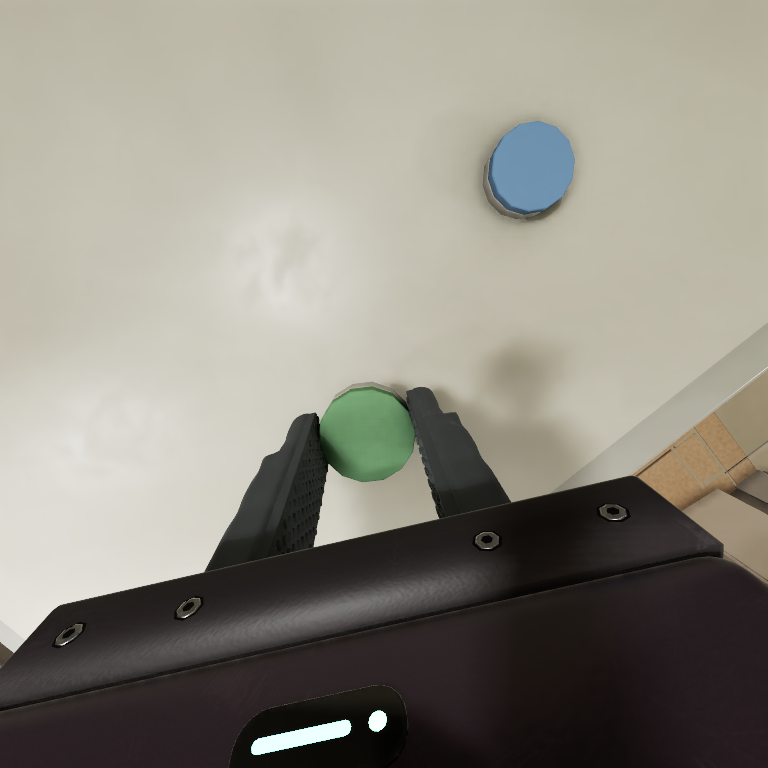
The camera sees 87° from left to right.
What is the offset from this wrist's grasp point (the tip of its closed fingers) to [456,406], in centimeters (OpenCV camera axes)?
(5.1, -0.5, 5.3)

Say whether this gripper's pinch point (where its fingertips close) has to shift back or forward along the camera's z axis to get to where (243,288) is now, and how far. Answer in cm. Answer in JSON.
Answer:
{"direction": "forward", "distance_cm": 3.8}

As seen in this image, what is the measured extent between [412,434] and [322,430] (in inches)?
1.51

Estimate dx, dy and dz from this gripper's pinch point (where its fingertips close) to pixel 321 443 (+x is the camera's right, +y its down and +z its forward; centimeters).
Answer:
(-1.9, 0.7, -1.4)

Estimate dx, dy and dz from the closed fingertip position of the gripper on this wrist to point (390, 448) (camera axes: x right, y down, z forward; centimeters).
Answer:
(1.1, 0.9, -1.3)

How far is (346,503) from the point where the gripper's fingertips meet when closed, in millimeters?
85

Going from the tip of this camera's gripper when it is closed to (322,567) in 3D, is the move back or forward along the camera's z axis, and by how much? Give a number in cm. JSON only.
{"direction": "back", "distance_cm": 11.7}

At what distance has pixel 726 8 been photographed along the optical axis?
20.3 centimetres

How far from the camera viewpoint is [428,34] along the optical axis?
0.202m

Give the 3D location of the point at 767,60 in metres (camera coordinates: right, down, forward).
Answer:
(0.199, -0.168, 0.207)

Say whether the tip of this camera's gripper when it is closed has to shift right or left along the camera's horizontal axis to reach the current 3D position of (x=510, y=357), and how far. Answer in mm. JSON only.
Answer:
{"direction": "right", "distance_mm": 82}

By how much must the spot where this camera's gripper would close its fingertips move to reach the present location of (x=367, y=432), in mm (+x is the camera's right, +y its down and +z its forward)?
(1, 2, -15)

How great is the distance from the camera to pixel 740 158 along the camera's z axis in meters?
0.216

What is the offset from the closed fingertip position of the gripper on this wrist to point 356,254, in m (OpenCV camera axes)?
(-0.007, -0.090, 0.036)

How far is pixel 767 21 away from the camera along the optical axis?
20.4cm

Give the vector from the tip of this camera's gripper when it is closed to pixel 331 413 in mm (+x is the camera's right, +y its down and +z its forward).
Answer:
(-14, -6, -16)

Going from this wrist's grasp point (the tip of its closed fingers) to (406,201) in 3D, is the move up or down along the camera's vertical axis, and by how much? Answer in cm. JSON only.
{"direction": "up", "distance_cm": 11.7}

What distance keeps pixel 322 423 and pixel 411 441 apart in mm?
39

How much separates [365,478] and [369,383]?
0.138ft

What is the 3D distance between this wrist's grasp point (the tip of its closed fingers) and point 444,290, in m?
0.092
